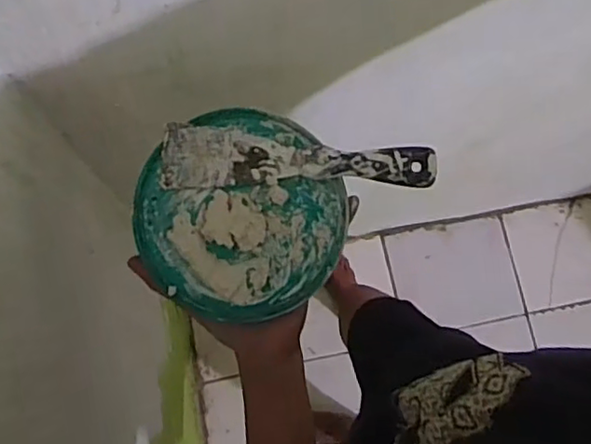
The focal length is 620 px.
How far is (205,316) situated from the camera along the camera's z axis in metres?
0.470

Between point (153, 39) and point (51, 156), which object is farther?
point (51, 156)

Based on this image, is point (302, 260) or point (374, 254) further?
point (374, 254)

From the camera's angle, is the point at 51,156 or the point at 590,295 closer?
the point at 51,156

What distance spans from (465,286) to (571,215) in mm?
347

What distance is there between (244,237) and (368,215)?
104.0 cm

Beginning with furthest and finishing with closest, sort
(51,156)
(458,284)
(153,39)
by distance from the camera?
1. (458,284)
2. (51,156)
3. (153,39)

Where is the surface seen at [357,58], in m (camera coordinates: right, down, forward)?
(0.052, -0.137, 0.517)

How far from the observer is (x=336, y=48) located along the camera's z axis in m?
0.502

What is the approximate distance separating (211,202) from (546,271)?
4.179 ft

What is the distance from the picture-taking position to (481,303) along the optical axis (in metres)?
1.490

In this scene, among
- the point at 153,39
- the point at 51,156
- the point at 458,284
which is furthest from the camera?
the point at 458,284

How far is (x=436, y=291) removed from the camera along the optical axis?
4.880 feet

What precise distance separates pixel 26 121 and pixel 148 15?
0.160 m

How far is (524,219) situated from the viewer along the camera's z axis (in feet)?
5.128

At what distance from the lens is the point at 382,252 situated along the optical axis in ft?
4.924

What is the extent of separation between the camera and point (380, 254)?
1500mm

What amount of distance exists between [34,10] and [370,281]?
3.892 ft

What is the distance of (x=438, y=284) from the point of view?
58.66 inches

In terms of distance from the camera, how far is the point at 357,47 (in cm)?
50.1

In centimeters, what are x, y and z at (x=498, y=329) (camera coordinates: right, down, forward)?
(48.4, 25.7, 147.5)

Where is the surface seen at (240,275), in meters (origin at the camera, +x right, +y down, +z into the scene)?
(-0.041, 0.040, 0.462)

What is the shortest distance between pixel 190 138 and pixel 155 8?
98 mm
